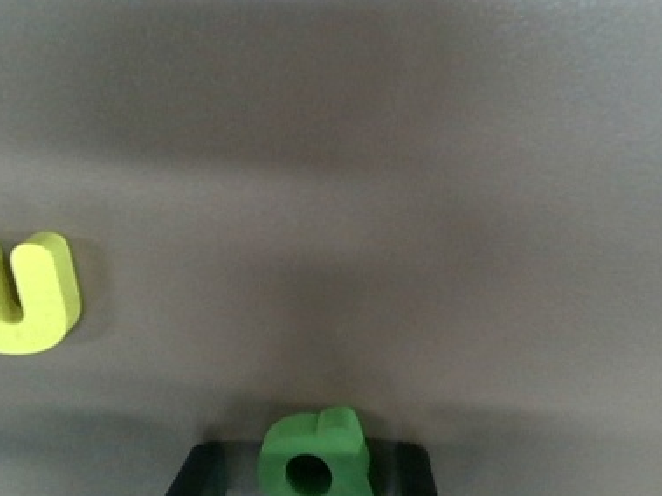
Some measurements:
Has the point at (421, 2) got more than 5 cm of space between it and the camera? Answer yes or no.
yes
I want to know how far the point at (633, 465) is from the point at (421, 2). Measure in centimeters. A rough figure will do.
~11 cm
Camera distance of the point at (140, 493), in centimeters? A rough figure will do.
~16 cm
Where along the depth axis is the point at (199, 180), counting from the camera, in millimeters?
~133 mm
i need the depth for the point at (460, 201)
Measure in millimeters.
~131 mm
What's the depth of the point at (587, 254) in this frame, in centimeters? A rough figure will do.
~13 cm
